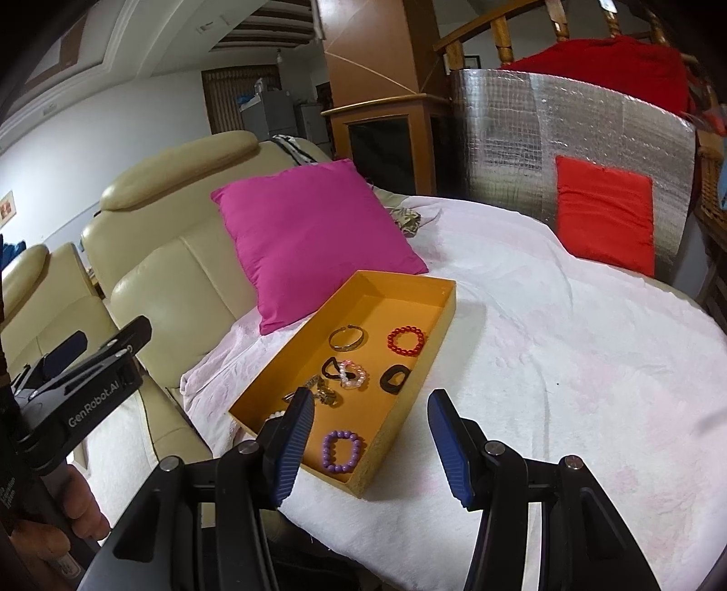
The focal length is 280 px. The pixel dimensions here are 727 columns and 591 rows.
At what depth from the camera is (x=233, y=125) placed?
3229mm

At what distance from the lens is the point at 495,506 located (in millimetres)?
56

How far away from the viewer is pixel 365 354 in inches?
17.82

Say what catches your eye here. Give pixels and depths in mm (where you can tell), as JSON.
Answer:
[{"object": "white towel", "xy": [522, 318], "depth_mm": 459}, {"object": "gold bangle", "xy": [346, 339]}, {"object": "magenta cushion", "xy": [309, 240], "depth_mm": 528}, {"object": "orange tray", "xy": [435, 318]}]

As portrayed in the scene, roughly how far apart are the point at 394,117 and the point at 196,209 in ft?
2.400

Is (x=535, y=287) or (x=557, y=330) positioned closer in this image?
(x=557, y=330)

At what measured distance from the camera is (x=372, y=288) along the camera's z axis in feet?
1.861

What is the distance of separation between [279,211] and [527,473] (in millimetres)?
582

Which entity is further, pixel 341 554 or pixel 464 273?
pixel 464 273

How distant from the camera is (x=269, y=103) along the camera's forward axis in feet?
9.893

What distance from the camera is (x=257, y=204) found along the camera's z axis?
0.524 m

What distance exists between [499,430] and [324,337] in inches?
12.90

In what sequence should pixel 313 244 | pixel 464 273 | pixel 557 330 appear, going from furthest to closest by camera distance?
pixel 464 273, pixel 313 244, pixel 557 330

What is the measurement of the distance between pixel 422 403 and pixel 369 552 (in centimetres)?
21.1

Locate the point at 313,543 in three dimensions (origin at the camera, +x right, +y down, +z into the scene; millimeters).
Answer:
(-84, 340, 324)

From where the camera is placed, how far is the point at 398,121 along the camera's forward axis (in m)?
0.813

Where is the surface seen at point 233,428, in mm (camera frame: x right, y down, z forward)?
(-212, 168, 380)

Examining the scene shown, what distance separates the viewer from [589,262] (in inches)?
23.11
